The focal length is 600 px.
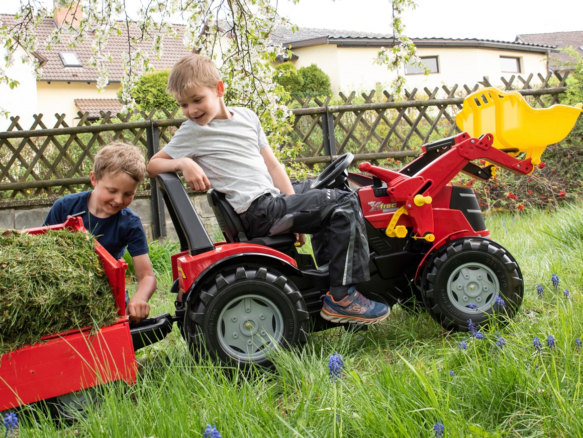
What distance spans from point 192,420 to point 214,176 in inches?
53.4

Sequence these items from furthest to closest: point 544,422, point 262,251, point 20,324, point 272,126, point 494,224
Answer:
point 494,224 → point 272,126 → point 262,251 → point 20,324 → point 544,422

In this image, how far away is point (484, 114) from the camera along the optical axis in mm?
2957

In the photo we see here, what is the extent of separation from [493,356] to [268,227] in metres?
1.08

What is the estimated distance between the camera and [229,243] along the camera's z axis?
9.04 feet

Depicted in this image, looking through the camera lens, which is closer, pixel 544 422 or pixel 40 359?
pixel 544 422

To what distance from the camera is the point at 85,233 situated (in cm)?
261

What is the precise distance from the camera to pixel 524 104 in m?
2.86

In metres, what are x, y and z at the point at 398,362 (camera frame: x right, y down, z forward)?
(0.38, 0.52, 2.27)

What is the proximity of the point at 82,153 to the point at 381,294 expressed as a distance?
4.38m

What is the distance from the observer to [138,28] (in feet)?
18.2

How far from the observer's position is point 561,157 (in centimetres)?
748

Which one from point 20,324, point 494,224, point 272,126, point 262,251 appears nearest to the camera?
point 20,324

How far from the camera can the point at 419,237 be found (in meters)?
2.95

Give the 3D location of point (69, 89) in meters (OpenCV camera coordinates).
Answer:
(-8.94, -5.19, 23.40)

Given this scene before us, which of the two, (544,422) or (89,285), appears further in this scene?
(89,285)

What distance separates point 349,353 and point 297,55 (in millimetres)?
24330

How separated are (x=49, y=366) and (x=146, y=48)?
457cm

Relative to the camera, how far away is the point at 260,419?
1.74 metres

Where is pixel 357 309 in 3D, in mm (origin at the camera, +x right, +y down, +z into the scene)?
(284, 393, 2699)

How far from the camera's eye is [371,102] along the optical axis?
7398 mm

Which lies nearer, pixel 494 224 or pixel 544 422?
pixel 544 422

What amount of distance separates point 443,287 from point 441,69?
2523 cm
